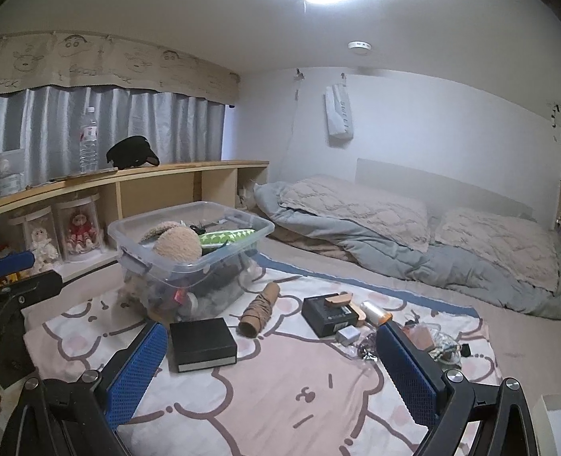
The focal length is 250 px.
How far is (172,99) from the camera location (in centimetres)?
107.9

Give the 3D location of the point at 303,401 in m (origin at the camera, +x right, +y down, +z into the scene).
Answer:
(0.039, 0.274, 0.320)

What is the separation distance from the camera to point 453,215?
2.958 ft

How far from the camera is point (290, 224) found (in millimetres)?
1026

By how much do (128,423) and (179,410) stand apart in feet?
0.292

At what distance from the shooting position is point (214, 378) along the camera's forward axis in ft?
1.158

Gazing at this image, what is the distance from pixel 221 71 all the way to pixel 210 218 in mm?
1150

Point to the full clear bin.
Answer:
[191, 253]

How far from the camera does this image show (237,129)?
62.36 inches

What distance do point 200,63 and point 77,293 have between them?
1319 millimetres

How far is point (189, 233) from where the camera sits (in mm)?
486

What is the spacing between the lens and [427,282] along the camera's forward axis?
0.790 metres

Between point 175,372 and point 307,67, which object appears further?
point 307,67

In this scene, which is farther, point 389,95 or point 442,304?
point 389,95

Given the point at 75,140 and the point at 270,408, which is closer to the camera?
the point at 270,408

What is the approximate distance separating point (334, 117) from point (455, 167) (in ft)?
2.358

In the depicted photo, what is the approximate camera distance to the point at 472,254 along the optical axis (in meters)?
0.746

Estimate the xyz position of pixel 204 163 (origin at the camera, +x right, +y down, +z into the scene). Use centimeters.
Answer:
(-33.3, -28.9, 103.1)

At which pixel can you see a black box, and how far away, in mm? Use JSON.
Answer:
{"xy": [203, 349], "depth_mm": 367}
